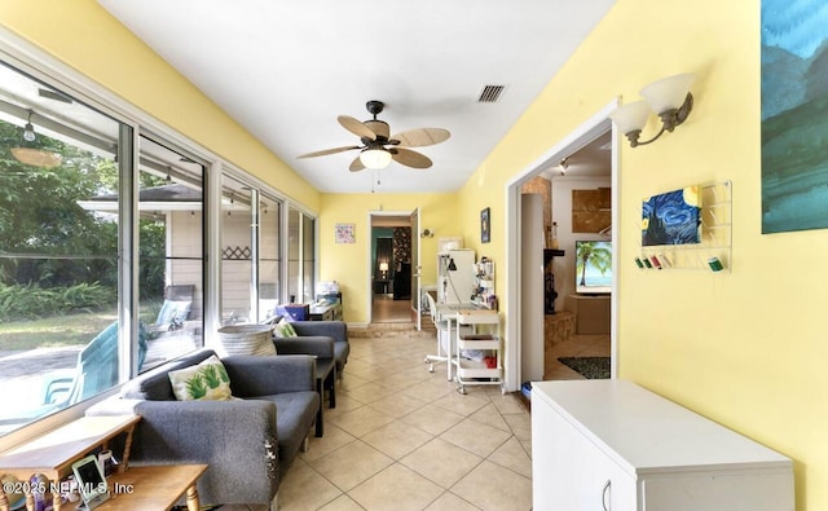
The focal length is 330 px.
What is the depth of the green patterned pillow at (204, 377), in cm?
200.0
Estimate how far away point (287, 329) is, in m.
3.242
